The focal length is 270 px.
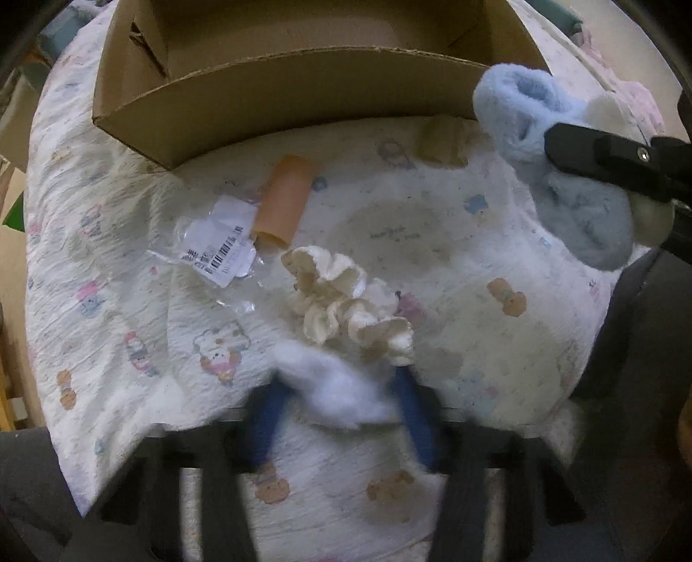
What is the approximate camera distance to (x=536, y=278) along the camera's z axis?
142 mm

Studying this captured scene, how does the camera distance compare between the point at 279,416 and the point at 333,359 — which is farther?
the point at 333,359

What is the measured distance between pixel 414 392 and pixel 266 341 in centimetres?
7.7

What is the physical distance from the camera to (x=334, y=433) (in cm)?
11.7

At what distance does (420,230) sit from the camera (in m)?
0.152

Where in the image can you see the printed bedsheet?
(108, 268)

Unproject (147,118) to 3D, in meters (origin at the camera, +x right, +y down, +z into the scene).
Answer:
(-0.084, -0.076, 0.072)

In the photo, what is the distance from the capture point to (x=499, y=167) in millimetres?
163

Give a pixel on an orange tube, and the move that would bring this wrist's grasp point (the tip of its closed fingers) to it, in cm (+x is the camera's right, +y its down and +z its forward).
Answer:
(283, 201), offset (-3.1, -8.5, 0.5)

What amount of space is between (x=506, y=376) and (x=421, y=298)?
0.065m

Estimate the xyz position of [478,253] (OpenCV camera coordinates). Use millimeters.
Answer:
(85, -25, 151)

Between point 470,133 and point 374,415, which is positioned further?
point 470,133

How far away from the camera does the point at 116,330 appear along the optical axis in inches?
4.72

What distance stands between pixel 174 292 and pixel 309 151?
0.116 meters

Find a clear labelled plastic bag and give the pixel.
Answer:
[216,247]

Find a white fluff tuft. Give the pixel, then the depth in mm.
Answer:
(333,389), 113 mm

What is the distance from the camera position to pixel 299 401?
118 millimetres

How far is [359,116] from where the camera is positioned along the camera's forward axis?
0.513 feet

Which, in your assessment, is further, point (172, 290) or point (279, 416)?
point (172, 290)

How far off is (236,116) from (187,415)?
159 millimetres

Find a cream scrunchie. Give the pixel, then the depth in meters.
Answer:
(346, 298), 0.121 meters

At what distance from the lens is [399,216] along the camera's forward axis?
0.153 meters
